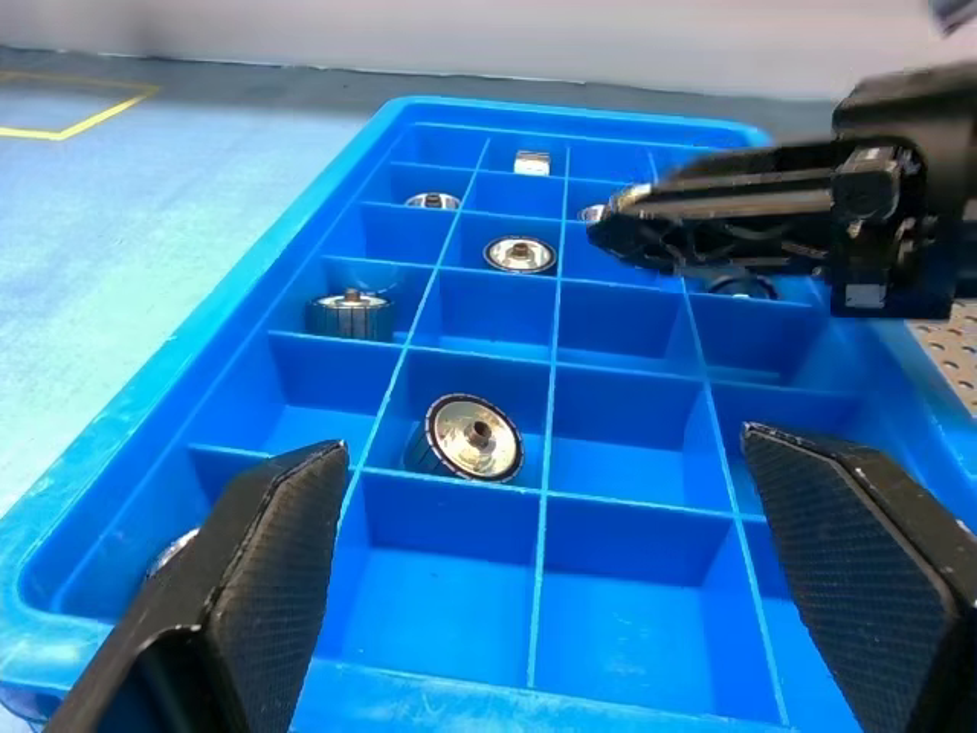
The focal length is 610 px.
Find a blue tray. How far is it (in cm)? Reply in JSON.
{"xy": [602, 591], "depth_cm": 19.2}
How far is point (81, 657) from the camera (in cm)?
10.6
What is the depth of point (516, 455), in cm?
21.0
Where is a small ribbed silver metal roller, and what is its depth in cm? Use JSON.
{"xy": [466, 439], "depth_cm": 20.8}
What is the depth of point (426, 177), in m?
0.339
